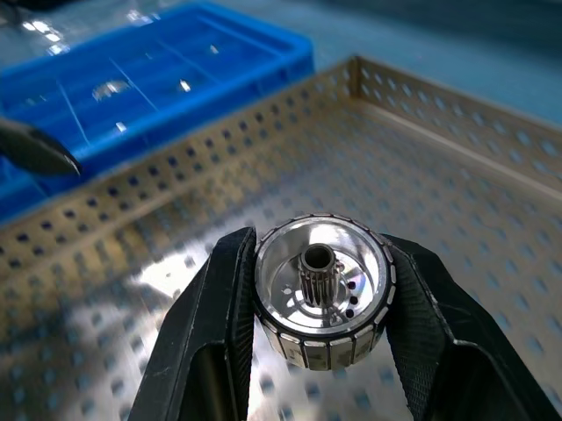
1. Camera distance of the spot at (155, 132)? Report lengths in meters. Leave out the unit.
0.230
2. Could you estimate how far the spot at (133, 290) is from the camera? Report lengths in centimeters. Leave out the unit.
20.5
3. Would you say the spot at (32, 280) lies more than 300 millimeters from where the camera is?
no
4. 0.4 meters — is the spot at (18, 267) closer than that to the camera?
yes
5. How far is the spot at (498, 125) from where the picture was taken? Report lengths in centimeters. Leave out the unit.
21.3
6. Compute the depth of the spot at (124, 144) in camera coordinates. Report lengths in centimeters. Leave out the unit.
22.1
